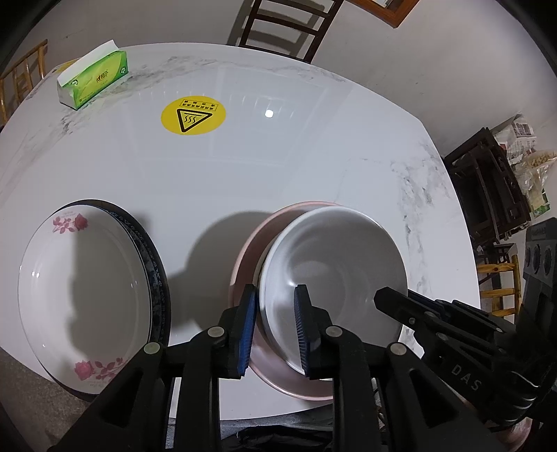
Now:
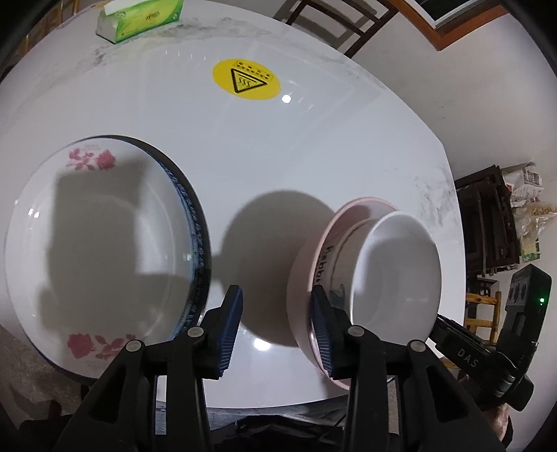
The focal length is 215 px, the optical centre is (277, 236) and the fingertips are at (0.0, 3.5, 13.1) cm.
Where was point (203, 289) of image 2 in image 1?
[166, 315]
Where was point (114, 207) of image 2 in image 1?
[93, 257]
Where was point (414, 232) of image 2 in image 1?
[355, 223]
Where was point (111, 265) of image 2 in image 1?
[97, 302]
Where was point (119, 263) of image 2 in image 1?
[103, 299]
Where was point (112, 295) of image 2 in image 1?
[102, 326]
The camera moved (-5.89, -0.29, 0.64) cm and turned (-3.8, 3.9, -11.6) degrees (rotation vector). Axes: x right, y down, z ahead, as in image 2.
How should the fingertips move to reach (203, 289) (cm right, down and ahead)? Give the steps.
In image 1: (166, 315)
Lens distortion: too large to triangulate
Depth by eye ≈ 13.6 cm
Right of the camera ≈ -5.0 cm
Down from the camera ≈ 3.6 cm
From the fingertips = (right, down, depth) − fingertips = (-5.0, 3.6, 13.6) − (0.0, 3.5, 13.1) = (-5.0, 0.1, 0.5) cm
Between the fingers? maybe
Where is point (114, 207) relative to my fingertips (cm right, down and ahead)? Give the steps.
In image 1: (93, 257)
Lens distortion: too large to triangulate
Depth by eye ≈ 13.6 cm
Right of the camera ≈ -13.2 cm
Down from the camera ≈ -2.4 cm
From the fingertips = (right, down, depth) − fingertips = (-13.2, -2.4, 13.6) − (0.0, 3.5, 13.1) = (-13.2, -5.9, 0.5) cm
Between the fingers? no
